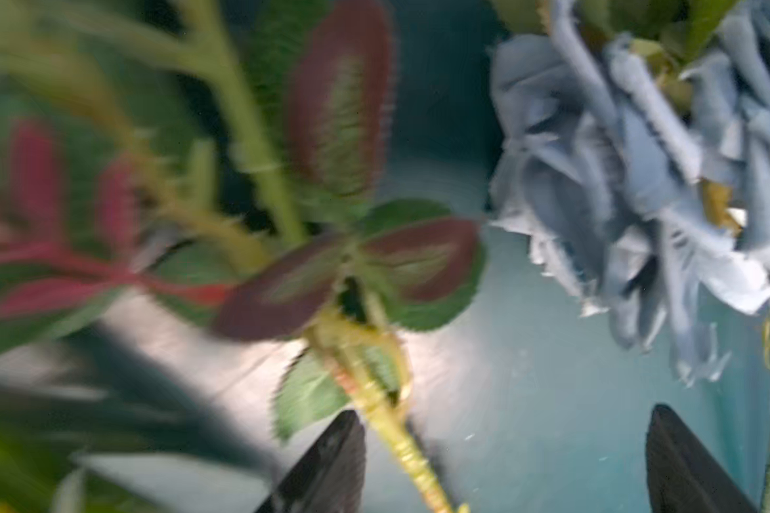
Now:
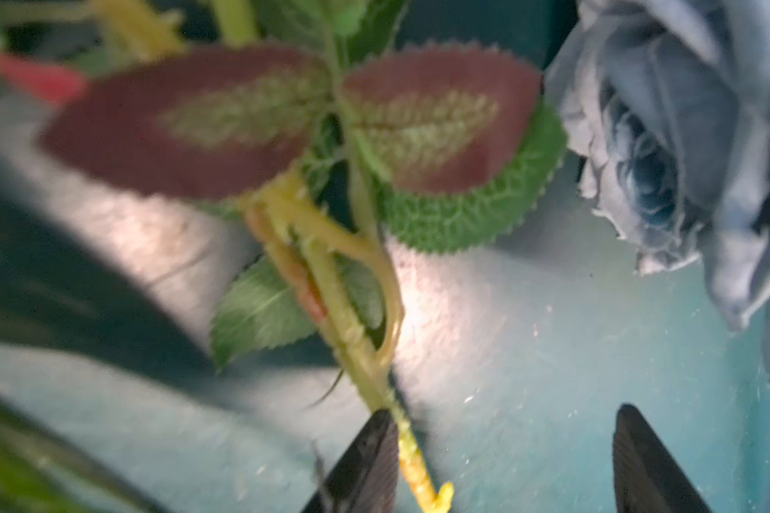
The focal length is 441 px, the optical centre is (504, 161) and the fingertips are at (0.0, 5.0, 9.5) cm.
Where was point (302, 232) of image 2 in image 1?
[338, 337]
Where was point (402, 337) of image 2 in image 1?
[411, 395]
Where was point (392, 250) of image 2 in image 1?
[396, 334]
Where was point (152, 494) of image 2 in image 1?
out of view
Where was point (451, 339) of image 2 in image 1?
[448, 391]
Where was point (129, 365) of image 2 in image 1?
[212, 454]
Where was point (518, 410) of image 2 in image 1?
[512, 439]
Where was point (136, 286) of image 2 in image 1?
[208, 395]
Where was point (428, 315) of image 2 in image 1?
[429, 375]
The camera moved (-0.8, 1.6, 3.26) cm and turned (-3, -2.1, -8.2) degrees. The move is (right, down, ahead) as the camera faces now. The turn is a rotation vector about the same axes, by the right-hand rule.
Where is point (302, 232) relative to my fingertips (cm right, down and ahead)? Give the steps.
In image 1: (338, 337)
Lens distortion: small, but non-square pixels can throw off triangulation
Depth: about 7.9 cm
Right of the camera = (x - centre x) * depth / focal length = (302 - 504) * 7.9 / 441 = -3.6 cm
Down from the camera = (y - centre y) * depth / focal length = (232 - 161) * 7.9 / 441 = 1.3 cm
Offset = (right, down, depth) - fingertips = (-3.6, 1.3, 7.9) - (0.0, 5.0, 9.5) = (-3.6, -3.7, -1.6) cm
Is that point where the fingertips would close? no
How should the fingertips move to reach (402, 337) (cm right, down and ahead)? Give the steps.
In image 1: (411, 395)
Lens distortion: small, but non-square pixels can throw off triangulation
Depth: about 10.4 cm
Right of the camera: about -2.4 cm
Down from the camera: about 3.9 cm
Offset = (right, down, depth) - fingertips = (-2.4, 3.9, 10.4) - (0.0, 5.0, 9.5) = (-2.4, -1.1, 0.9) cm
Is that point where the fingertips would close? maybe
